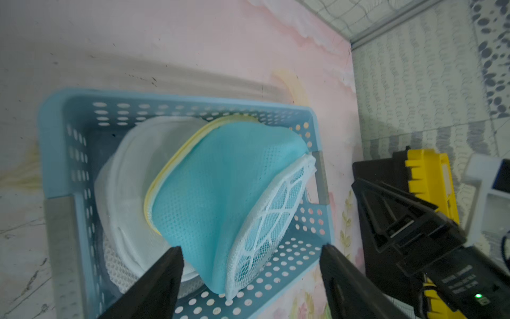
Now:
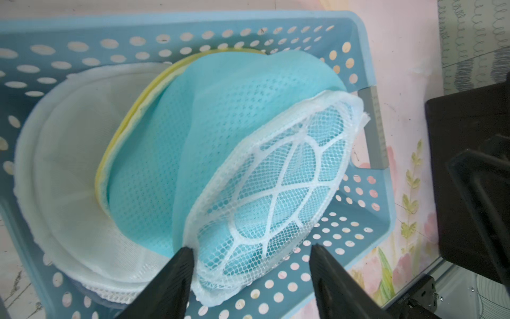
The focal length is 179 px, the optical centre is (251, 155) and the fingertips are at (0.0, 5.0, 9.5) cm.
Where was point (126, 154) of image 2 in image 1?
[172, 175]
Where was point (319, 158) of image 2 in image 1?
[288, 192]
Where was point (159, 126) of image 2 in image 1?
[200, 159]
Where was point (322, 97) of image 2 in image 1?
[305, 157]
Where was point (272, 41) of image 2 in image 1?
[264, 114]
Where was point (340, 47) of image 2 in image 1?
[302, 124]
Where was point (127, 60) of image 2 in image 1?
[179, 114]
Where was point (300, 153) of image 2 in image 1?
[281, 188]
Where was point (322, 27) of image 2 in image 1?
[293, 112]
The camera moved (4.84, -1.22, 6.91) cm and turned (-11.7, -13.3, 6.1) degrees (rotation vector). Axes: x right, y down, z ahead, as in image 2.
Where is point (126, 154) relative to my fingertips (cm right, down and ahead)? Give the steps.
Match in image 1: (172, 175)
Lens distortion: small
Without the rotation = (172, 175) rotated by (11.7, 13.3, -6.1) degrees = (219, 144)
Parallax in x = 219 - 126 = 93 px
Pixels from centre = 219 - 251 = -32 px
Depth = (focal length * move right - pixels from centre * move ahead) / parallax = (179 * 4.84 - (-32) * 6.91) / 93 = (866.36 - (-221.12)) / 93 = 1087.48 / 93 = 11.7 cm
Right of the camera = (x - centre x) * depth / focal length = (126 - 251) * 11.7 / 179 = -8.2 cm
Down from the camera = (y - centre y) * depth / focal length = (154 - 155) * 11.7 / 179 = -0.1 cm
Offset = (right, down, depth) - fingertips = (-8.2, -0.1, 11.7) - (0.0, 5.0, 9.5) = (-8.2, -5.1, 2.2) cm
Between the fingers? no
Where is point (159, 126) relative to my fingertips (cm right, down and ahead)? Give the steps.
Match in image 1: (200, 159)
Lens distortion: small
Without the rotation = (200, 159) rotated by (11.7, 13.3, -6.1) degrees = (241, 126)
Parallax in x = 241 - 159 = 82 px
Pixels from centre = 241 - 251 = -10 px
Depth = (focal length * move right - pixels from centre * move ahead) / parallax = (179 * 4.84 - (-10) * 6.91) / 82 = (866.36 - (-69.1)) / 82 = 935.46 / 82 = 11.4 cm
Right of the camera ~ -5.9 cm
Down from the camera ~ -1.7 cm
Offset = (right, down, depth) - fingertips = (-5.9, -1.7, 11.4) - (0.0, 5.0, 9.5) = (-5.9, -6.7, 1.9) cm
Between the fingers? no
